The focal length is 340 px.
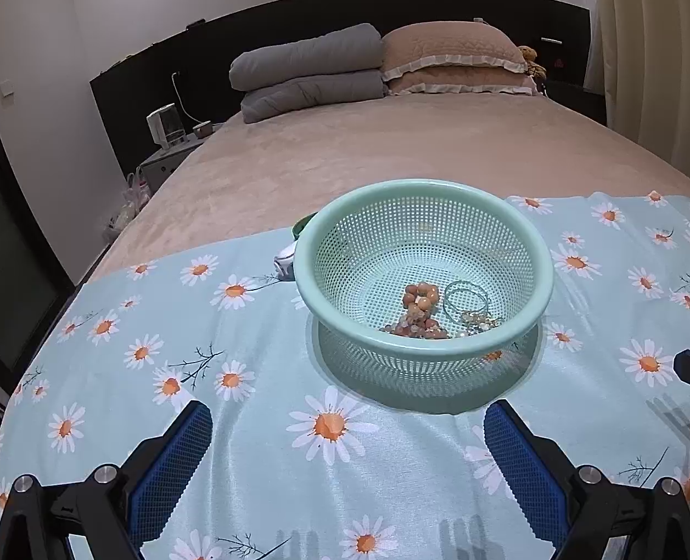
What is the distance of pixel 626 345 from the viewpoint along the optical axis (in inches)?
9.27

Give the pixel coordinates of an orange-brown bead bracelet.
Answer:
[419,300]

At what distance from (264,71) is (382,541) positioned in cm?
146.8

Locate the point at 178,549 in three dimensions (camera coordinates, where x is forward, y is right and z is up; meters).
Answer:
(0.166, -0.125, -0.195)

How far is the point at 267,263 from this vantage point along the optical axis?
0.411m

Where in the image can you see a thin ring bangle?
[466, 298]

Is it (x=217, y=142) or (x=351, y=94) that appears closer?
(x=217, y=142)

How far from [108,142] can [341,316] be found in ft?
7.482

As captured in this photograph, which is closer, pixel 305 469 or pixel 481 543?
pixel 481 543

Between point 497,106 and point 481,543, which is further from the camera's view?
point 497,106

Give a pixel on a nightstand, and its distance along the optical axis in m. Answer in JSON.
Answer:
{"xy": [164, 164], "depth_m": 1.442}

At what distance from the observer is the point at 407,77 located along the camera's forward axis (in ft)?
4.091

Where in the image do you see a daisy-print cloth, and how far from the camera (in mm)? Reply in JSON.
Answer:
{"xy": [249, 445], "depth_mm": 228}

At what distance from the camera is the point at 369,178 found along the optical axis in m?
0.554

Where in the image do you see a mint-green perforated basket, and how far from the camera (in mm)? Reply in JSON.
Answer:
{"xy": [540, 303], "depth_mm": 204}

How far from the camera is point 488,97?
1.118m

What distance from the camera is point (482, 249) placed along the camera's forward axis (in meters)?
0.327

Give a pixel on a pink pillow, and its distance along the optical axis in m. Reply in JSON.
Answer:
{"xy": [452, 56], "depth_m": 1.147}

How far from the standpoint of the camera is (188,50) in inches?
54.46

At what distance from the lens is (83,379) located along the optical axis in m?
0.299

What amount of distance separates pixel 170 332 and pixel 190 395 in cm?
10.1

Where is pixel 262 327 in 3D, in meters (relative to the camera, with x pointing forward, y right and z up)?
(0.326, -0.081, -0.046)

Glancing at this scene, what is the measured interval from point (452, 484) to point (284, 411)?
0.452ft
